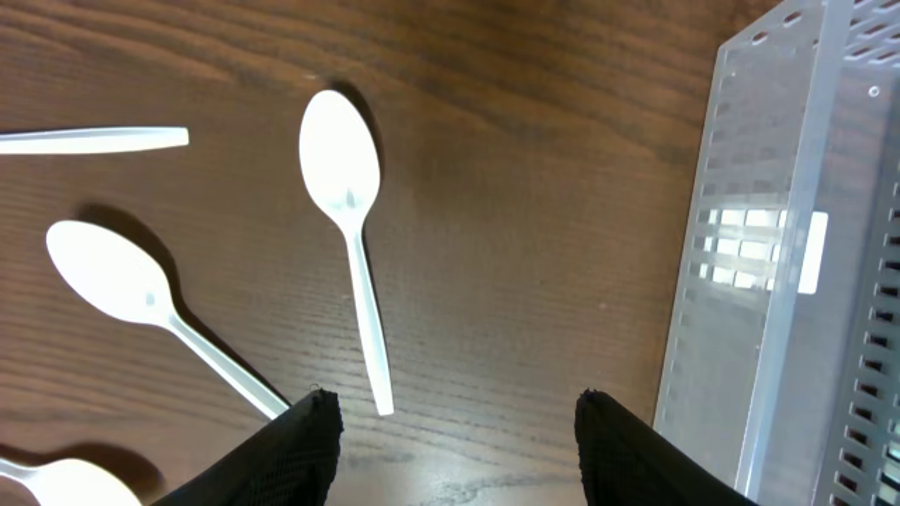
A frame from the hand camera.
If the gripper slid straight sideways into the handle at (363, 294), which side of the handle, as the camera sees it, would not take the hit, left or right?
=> left
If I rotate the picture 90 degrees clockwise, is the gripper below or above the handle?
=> below
